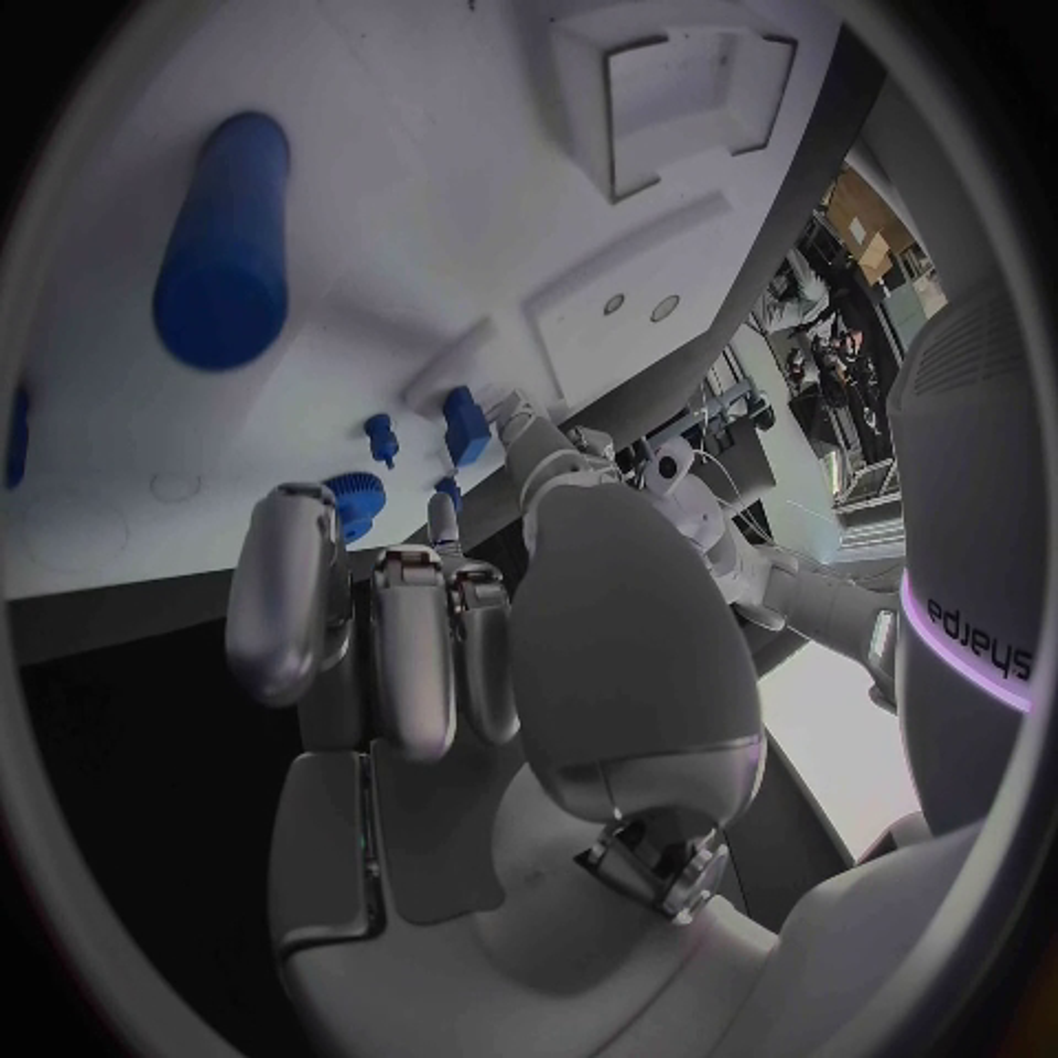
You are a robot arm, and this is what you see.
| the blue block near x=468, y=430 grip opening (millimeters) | 20 |
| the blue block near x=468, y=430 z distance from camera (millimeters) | 127 |
